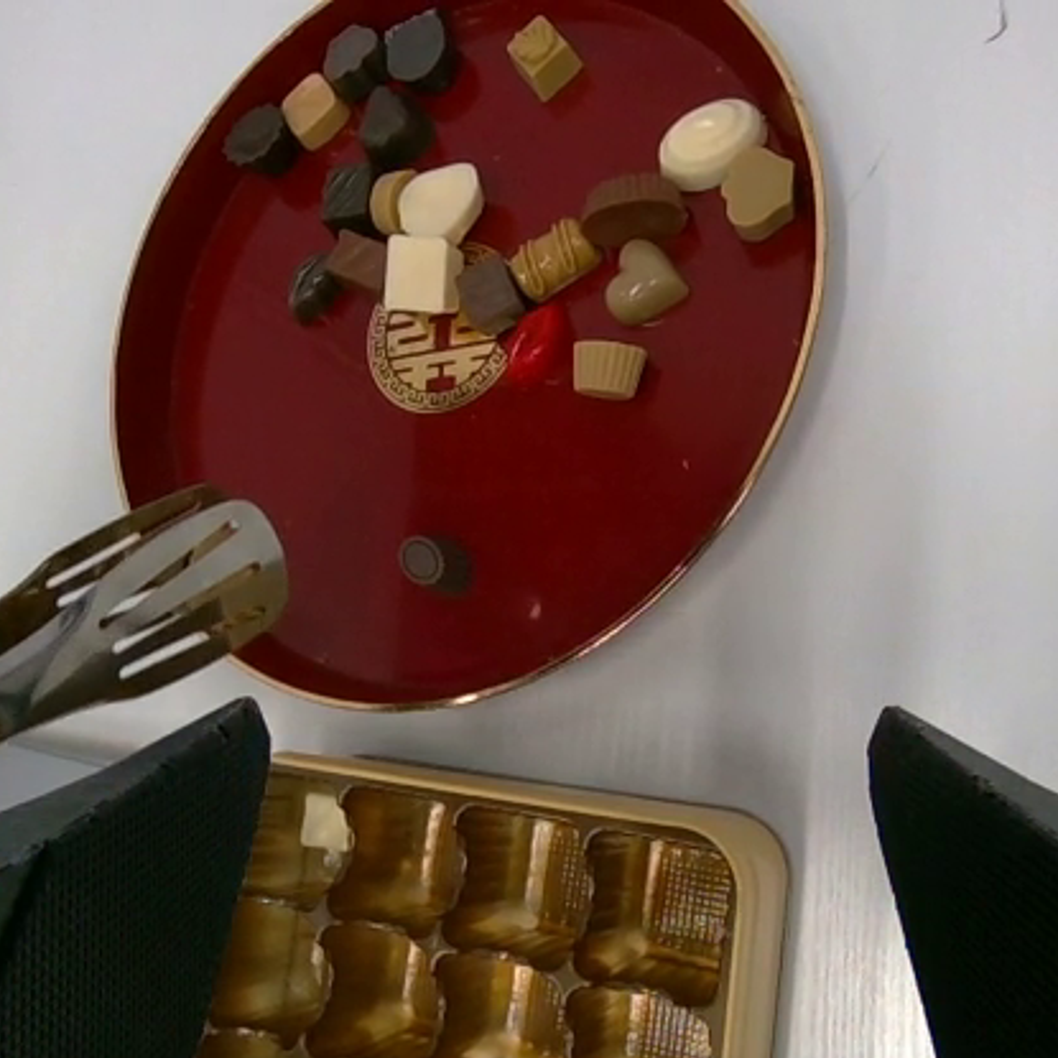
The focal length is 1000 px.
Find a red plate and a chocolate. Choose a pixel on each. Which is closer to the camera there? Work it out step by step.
Red plate: pixel (582, 503), depth ~ 35.3 cm
Chocolate: pixel (421, 57), depth ~ 39.7 cm
Comparison: 35.3 < 39.7
Closer: red plate
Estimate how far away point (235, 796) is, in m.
0.14
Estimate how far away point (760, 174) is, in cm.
32.8
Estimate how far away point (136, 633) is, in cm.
25.8
